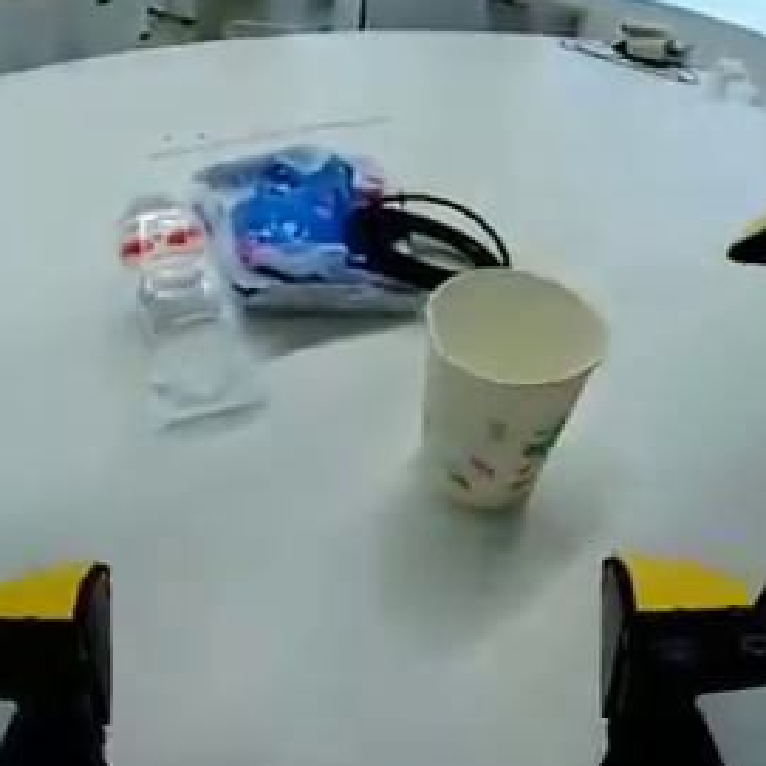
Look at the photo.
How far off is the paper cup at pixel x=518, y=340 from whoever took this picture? The camera is 0.240 meters from the paper cup at pixel x=518, y=340.
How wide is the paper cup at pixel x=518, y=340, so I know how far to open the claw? The paper cup at pixel x=518, y=340: about 0.055 meters.
